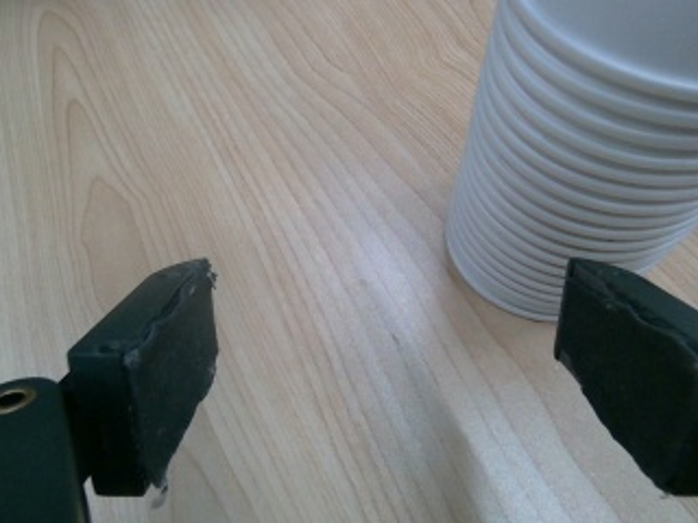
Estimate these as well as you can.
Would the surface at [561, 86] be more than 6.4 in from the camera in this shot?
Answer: No
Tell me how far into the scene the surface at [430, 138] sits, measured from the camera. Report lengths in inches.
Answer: 8.5 in, roughly.
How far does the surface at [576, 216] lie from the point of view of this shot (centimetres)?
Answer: Depth: 12.0 cm.
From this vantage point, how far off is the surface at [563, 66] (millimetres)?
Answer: Around 94 mm.
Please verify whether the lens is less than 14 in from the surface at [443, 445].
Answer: Yes
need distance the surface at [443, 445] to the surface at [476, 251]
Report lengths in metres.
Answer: Approximately 0.063 m.
